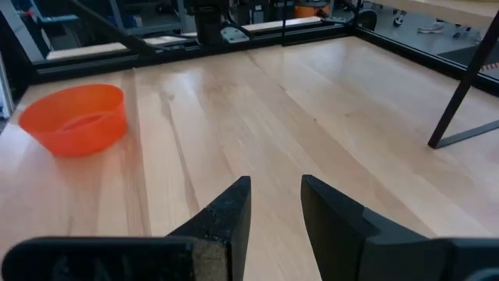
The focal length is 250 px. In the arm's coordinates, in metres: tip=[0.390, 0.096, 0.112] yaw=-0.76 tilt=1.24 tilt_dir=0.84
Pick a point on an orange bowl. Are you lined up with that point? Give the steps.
Orange bowl: pixel (74, 117)
Spot straight below the gripper: below the picture
Gap right in the picture ~ -0.267 m
Gap up in the picture ~ 0.221 m
Picture right, in the arm's axes = (cos(yaw), sin(yaw)) = (cos(-0.76), sin(-0.76)) = (0.725, -0.689)
Picture up, in the arm's axes = (-sin(yaw), cos(yaw)) = (0.689, 0.725)
Move = gap right * picture right + gap up * picture up = -0.267 * (0.725, -0.689) + 0.221 * (0.689, 0.725) = (-0.041, 0.344) m
Target = tip + move = (0.390, 0.096) + (-0.041, 0.344) = (0.349, 0.440) m
Distance to move = sqrt((-0.041)**2 + 0.344**2) = 0.346 m
Lined up (within 0.02 m)? 0.346 >= 0.02, so no
